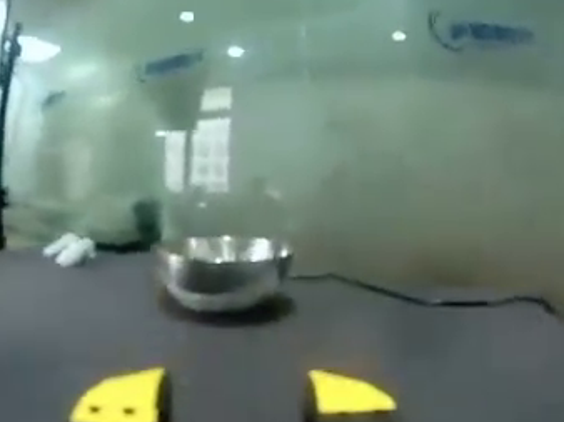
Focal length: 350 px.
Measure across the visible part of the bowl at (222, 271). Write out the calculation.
Actual span: about 16.7 cm
Edges: (159, 274), (286, 274)
Span in pixels = 286 - 159 = 127 px
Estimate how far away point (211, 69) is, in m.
0.874
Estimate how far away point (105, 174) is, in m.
1.114
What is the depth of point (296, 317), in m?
0.462
